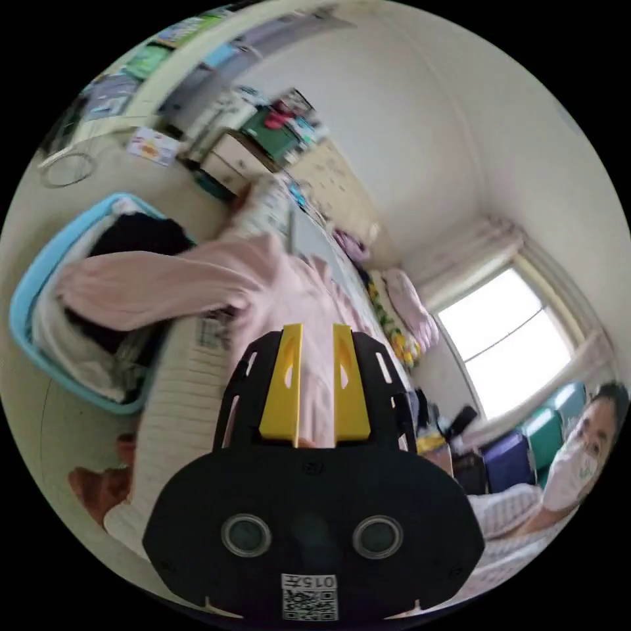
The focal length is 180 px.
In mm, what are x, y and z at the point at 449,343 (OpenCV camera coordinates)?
(1541, 273, 1870)

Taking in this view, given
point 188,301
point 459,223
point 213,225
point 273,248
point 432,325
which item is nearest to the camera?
point 188,301

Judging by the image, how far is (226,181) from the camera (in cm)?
112.3

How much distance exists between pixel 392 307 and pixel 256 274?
1662 millimetres

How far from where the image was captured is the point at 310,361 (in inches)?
13.60

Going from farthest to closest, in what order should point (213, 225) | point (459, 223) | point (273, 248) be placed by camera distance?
point (459, 223)
point (213, 225)
point (273, 248)

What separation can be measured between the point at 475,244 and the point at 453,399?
2038 millimetres

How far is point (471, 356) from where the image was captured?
1.743 m

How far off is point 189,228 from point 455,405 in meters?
2.698

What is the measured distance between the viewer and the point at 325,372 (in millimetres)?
375

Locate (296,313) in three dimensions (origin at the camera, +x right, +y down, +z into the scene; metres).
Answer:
(-0.049, -0.014, 0.392)

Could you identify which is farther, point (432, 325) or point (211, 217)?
point (432, 325)

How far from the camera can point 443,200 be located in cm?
182.5

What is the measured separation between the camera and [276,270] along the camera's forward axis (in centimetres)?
36.4

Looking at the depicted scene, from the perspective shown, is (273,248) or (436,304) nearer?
(273,248)

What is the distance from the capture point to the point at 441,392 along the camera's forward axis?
165.4 centimetres

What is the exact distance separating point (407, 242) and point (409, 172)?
3.211 feet

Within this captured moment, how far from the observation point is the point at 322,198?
1754 millimetres

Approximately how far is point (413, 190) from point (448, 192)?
54.9 centimetres

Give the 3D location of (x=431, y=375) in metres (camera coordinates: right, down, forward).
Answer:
(1.261, 0.621, 1.805)

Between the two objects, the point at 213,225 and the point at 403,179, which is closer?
the point at 213,225

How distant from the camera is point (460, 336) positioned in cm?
194.3

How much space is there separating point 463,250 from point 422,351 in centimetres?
156.3
